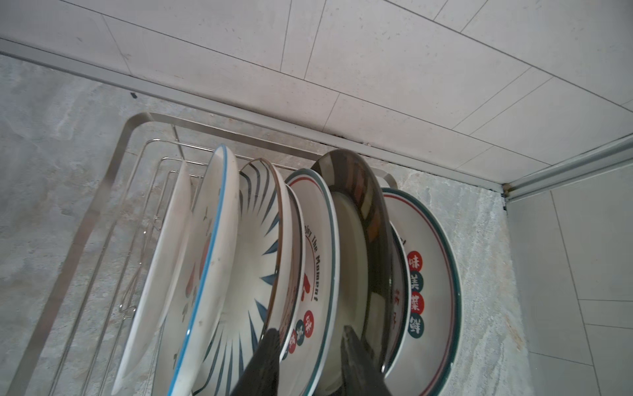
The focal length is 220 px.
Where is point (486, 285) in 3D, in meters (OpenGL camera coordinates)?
(0.336, -0.125, -0.410)

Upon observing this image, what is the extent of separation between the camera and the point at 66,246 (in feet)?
0.893

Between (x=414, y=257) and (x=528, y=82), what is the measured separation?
30.5 centimetres

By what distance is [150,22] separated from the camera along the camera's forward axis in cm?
29.2

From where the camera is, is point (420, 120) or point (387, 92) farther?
point (420, 120)

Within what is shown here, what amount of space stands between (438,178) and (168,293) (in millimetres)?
487

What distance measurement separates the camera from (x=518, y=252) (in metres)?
0.496

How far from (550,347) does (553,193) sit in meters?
0.283

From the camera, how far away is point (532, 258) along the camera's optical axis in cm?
47.0

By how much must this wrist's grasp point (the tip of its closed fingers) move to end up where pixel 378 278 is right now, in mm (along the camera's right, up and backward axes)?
(41, 18, -26)

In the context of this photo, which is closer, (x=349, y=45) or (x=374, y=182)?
(x=374, y=182)

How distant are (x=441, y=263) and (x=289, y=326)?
0.399ft

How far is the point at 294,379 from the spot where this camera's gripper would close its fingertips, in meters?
0.061

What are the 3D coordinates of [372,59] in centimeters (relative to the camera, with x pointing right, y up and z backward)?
(9.2, 19.5, -30.1)

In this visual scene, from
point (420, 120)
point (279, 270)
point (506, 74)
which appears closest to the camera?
point (279, 270)

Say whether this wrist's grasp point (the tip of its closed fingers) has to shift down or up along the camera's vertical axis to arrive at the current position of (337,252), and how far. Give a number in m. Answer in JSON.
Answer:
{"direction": "up", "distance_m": 0.028}

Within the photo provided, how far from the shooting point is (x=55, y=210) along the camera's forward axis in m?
0.279

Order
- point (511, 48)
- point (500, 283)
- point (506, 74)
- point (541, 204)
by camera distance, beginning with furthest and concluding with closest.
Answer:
point (541, 204) → point (500, 283) → point (506, 74) → point (511, 48)

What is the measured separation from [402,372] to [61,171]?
1.468ft

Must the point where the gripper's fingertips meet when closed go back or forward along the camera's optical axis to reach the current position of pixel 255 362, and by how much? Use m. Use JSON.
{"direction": "back", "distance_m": 0.021}

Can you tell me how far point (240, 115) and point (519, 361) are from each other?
0.629m

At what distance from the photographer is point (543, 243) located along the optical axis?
45.8 centimetres

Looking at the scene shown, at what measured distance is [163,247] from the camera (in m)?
0.137

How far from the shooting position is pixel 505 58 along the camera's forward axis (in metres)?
0.278

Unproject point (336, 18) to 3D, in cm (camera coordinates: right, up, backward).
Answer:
(3.8, 21.6, -26.3)

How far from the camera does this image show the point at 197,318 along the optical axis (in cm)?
10.8

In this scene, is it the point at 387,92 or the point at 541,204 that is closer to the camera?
the point at 387,92
